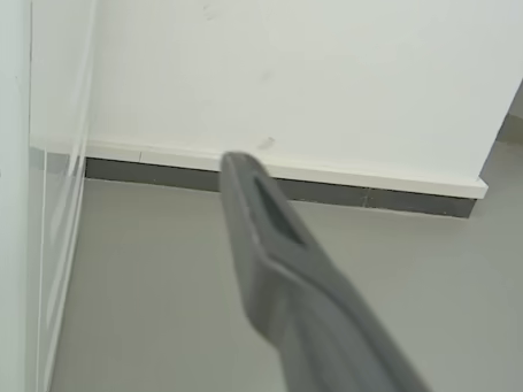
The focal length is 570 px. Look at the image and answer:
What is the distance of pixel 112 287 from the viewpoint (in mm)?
805

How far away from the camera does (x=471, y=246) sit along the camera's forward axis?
109.1cm

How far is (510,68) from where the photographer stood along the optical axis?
0.990m

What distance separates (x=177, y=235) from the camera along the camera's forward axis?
93.3cm

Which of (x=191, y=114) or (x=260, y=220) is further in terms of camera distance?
(x=191, y=114)

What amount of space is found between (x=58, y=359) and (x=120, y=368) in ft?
0.257

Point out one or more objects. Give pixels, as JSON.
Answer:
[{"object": "dark skirting", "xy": [289, 186]}]

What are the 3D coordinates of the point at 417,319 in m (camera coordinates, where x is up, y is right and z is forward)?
(-0.171, 0.211, 0.910)

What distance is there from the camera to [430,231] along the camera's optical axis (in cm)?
109.8

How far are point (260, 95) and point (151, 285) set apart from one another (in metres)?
0.358

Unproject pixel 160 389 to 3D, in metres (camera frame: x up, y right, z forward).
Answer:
(-0.232, -0.121, 0.696)

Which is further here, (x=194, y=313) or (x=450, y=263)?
(x=450, y=263)

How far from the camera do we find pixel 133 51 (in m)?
0.886

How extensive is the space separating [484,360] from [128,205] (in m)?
0.555

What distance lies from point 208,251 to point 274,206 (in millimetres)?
830

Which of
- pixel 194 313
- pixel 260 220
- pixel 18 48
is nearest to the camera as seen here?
pixel 260 220

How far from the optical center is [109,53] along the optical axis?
87.4 centimetres

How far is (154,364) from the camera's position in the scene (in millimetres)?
721
